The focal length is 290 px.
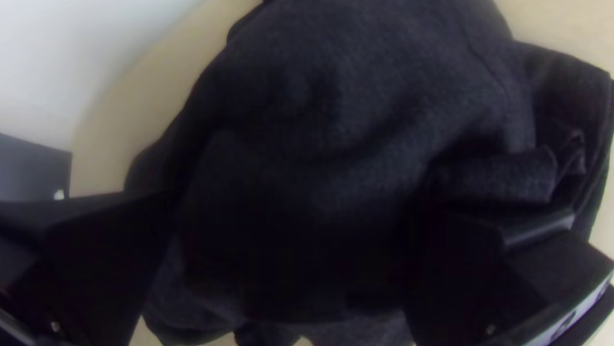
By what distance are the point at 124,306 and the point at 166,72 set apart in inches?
10.48

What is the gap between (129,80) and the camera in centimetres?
33.3

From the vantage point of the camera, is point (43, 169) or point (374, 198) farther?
point (43, 169)

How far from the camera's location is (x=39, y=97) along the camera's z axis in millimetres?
551

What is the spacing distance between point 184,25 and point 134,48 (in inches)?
11.65

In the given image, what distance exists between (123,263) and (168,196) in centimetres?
3.2

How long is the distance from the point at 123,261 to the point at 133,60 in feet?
1.932

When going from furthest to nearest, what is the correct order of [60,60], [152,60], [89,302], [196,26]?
[60,60] > [152,60] > [196,26] > [89,302]

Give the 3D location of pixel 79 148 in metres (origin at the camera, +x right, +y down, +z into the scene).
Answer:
(-0.489, -0.028, 0.475)

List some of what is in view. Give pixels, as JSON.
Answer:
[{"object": "cloth", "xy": [376, 80]}]

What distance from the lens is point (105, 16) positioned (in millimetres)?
348

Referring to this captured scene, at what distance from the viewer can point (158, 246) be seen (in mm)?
86

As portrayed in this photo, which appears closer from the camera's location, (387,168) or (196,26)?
(387,168)

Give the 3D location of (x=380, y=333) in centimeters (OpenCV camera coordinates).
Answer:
(3.1, 6.7, 10.1)

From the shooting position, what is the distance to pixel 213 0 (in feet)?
0.770

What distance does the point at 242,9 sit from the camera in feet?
0.673

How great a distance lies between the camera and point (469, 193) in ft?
0.217

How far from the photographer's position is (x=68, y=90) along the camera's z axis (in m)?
0.551
